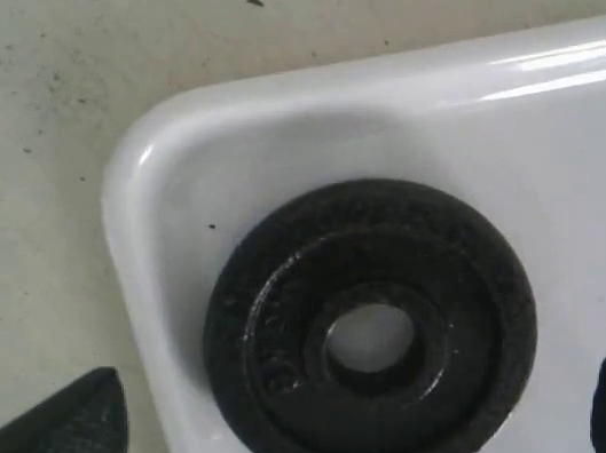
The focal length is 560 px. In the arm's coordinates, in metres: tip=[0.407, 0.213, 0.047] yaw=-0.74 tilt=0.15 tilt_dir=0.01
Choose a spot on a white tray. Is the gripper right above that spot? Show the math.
White tray: at (584, 132)
Where the gripper would land: (344, 322)
Gap right in the image ≈ 0.069 m
Gap up in the image ≈ 0.055 m
Image right, in the arm's axes = (cos(yaw), sin(yaw)) = (cos(-0.74), sin(-0.74)) = (0.738, -0.674)
Image up, in the arm's axes = (-sin(yaw), cos(yaw)) = (0.674, 0.738)
Move = gap right × image right + gap up × image up = 0.069 × (0.738, -0.674) + 0.055 × (0.674, 0.738) = (0.088, -0.006) m
New position = tip + move = (0.407, 0.213) + (0.088, -0.006) = (0.495, 0.207) m
Length of the move = √(0.088² + (-0.006)²) = 0.088 m
Lined up (within 0.02 m)? 0.088 ≥ 0.02, so no
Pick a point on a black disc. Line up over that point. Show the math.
Black disc: at (352, 245)
Where the gripper would land: (344, 322)
Gap right in the image ≈ 0.001 m
Gap up in the image ≈ 0.025 m
Image right, in the arm's axes = (cos(yaw), sin(yaw)) = (cos(-0.74), sin(-0.74)) = (0.738, -0.674)
Image up, in the arm's axes = (-sin(yaw), cos(yaw)) = (0.674, 0.738)
Move = gap right × image right + gap up × image up = 0.001 × (0.738, -0.674) + 0.025 × (0.674, 0.738) = (0.018, 0.018) m
New position = tip + move = (0.407, 0.213) + (0.018, 0.018) = (0.425, 0.231) m
Length of the move = √(0.018² + 0.018²) = 0.025 m
Lined up already (within 0.02 m)? 0.025 ≥ 0.02, so no
